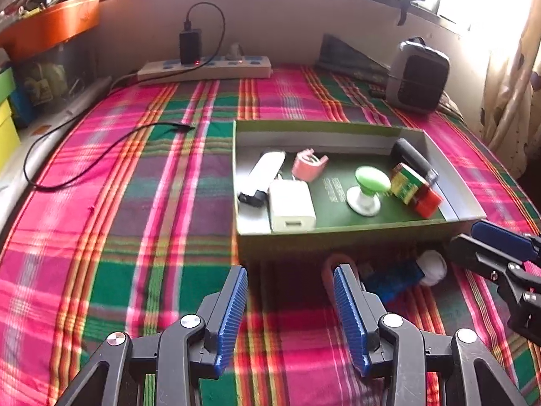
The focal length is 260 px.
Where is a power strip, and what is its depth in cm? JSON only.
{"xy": [206, 68], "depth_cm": 39.9}
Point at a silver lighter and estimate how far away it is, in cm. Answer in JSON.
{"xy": [262, 177], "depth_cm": 22.9}
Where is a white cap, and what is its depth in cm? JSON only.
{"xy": [433, 266], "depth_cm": 18.0}
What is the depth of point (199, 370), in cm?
6.3
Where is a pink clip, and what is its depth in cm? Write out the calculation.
Location: (309, 165)
Edge pixels: (294, 159), (321, 172)
Size in the image = √((321 - 294)² + (172 - 159)²) = 30 px
Actual size ≈ 2.8 cm
Distance = focal length · actual size / size in the image = 260 · 2.8 / 30 = 24.3 cm
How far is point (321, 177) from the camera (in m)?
0.26
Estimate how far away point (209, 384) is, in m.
0.12
